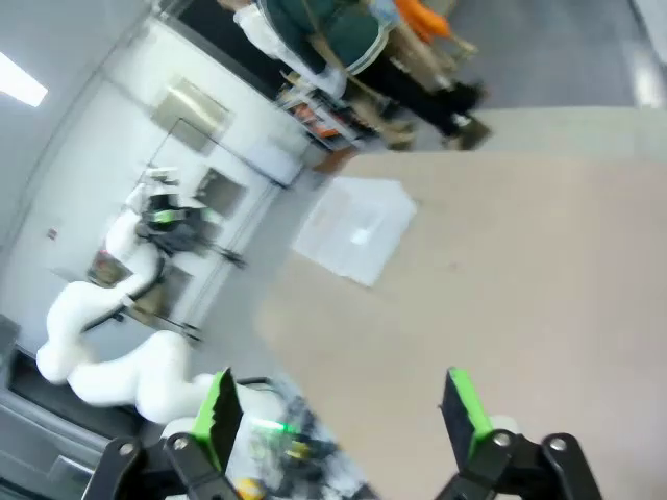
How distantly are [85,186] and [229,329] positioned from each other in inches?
82.22

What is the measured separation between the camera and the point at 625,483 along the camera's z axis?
246 millimetres

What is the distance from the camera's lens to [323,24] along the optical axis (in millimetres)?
1588

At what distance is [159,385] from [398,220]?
2.086 feet

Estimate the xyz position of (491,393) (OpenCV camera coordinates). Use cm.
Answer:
(19.9, 16.5, 43.5)

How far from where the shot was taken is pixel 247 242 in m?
4.09

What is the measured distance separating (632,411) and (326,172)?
129.53 inches

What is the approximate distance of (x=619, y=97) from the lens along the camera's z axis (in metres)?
1.30

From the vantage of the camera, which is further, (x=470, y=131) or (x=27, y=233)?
(x=27, y=233)

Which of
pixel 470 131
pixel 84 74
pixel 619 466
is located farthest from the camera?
pixel 84 74

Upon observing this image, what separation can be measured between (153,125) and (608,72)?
3.84 meters

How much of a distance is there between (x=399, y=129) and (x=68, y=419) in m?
4.79

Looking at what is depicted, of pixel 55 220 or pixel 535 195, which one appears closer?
pixel 535 195

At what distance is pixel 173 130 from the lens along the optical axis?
3.48 metres

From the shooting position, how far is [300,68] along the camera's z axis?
2.11 meters

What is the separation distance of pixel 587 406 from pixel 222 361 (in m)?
3.26

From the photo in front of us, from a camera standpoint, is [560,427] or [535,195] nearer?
[560,427]

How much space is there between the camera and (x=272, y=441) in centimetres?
91.0

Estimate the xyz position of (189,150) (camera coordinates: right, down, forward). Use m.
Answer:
(-1.508, -1.170, 3.604)

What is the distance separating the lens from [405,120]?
9.150ft

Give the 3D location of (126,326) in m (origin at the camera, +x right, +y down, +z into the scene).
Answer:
(-2.147, 0.650, 3.461)

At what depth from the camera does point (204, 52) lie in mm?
3439

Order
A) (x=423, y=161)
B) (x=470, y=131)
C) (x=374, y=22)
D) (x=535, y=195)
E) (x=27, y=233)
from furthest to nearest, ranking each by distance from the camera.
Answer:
(x=27, y=233) → (x=470, y=131) → (x=374, y=22) → (x=423, y=161) → (x=535, y=195)
